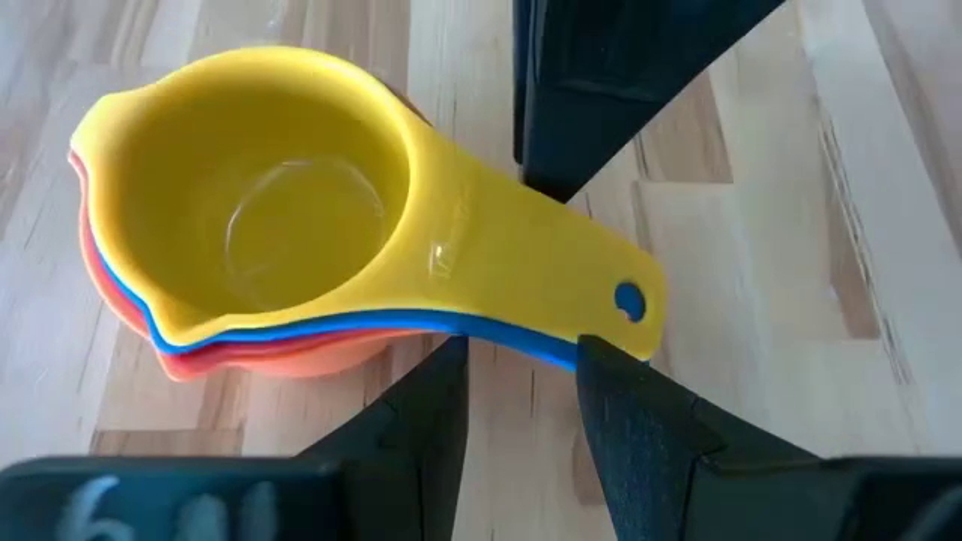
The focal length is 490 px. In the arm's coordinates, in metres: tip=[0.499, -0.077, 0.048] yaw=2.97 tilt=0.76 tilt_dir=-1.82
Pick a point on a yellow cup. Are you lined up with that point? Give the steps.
Yellow cup: at (257, 196)
Spot straight below the gripper: (529, 359)
Offset right in the picture ≈ -0.073 m
Offset up in the picture ≈ 0.049 m
Picture right, in the arm's axes = (cos(yaw), sin(yaw)) = (cos(2.97), sin(2.97)) = (-0.985, 0.171)
Picture up, in the arm's axes = (-sin(yaw), cos(yaw)) = (-0.171, -0.985)
Move = offset right * picture right + offset up * picture up = -0.073 * (-0.985, 0.171) + 0.049 * (-0.171, -0.985) = (0.064, -0.061) m
Goal = tip + move = (0.499, -0.077) + (0.064, -0.061) = (0.563, -0.138) m
Distance to move = sqrt(0.064^2 + (-0.061)^2) = 0.088 m
Lined up (within 0.02 m)? 0.088 >= 0.02, so no
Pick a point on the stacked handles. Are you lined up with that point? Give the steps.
Stacked handles: at (603, 307)
Spot straight below the gripper: (529, 359)
Offset right in the picture ≈ 0.018 m
Offset up in the picture ≈ 0.012 m
Picture right, in the arm's axes = (cos(yaw), sin(yaw)) = (cos(2.97), sin(2.97)) = (-0.985, 0.171)
Picture up, in the arm's axes = (-sin(yaw), cos(yaw)) = (-0.171, -0.985)
Move = offset right * picture right + offset up * picture up = 0.018 * (-0.985, 0.171) + 0.012 * (-0.171, -0.985) = (-0.020, -0.009) m
Goal = tip + move = (0.499, -0.077) + (-0.020, -0.009) = (0.479, -0.086) m
Distance to move = sqrt((-0.020)^2 + (-0.009)^2) = 0.022 m
Lined up (within 0.02 m)? 0.022 >= 0.02, so no
